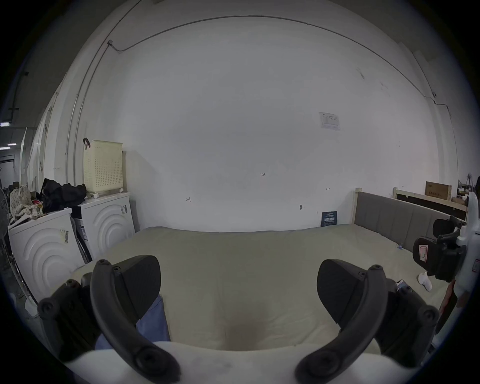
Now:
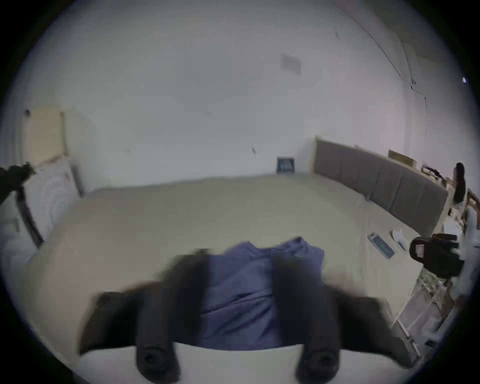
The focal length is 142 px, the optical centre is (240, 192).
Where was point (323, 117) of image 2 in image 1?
[362, 167]
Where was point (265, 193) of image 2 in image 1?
[308, 248]
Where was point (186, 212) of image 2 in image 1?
[237, 262]
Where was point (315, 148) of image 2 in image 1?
[356, 200]
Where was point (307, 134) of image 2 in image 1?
[348, 187]
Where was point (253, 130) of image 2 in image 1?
[298, 187]
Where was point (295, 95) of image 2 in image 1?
[335, 149]
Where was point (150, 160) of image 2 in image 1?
[204, 208]
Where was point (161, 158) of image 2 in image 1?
[215, 208]
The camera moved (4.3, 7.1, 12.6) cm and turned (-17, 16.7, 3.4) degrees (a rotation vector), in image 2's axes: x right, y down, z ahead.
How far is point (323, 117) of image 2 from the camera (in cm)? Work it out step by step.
Same point in image 1: (362, 167)
Lens distortion: too large to triangulate
Depth by eye ≈ 111.9 cm
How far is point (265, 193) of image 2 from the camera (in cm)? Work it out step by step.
Same point in image 1: (308, 248)
Lens distortion: too large to triangulate
Depth by eye ≈ 90.3 cm
